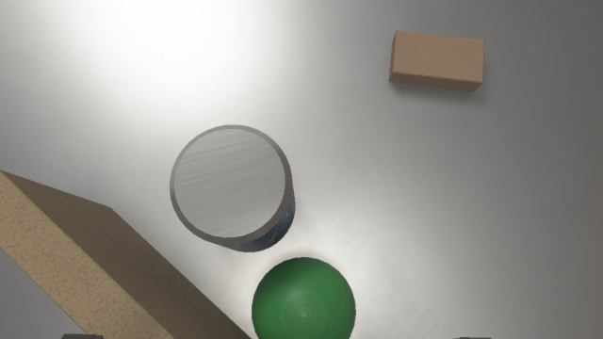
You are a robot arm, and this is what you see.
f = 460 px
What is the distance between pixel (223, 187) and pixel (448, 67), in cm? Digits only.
22
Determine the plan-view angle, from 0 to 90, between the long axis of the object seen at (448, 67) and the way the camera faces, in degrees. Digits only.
81
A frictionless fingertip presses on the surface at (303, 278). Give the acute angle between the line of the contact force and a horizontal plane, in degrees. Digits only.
53
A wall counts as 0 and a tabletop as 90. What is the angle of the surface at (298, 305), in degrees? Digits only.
80
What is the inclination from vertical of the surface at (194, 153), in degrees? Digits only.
90
